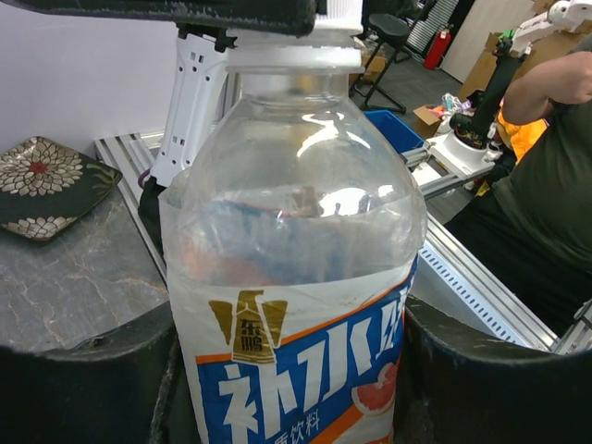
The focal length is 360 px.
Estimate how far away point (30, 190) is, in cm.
60.0
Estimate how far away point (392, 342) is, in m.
0.085
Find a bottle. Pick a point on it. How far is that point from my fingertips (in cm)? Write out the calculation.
Where the fingertips would meet: at (297, 268), depth ≈ 14.9 cm
Bottle: at (294, 216), depth ≈ 7.3 cm
Ahead = object depth − fingertip depth = 7.3 − 14.9 = -7.6 cm
Right of the fingertips ≈ 0.0 cm
Down from the fingertips ≈ -2.0 cm
Total distance = √(ahead² + right² + down²) = √((-7.6)² + 0.0² + (-2.0)²) = 7.9 cm
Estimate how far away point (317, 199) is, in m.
0.075
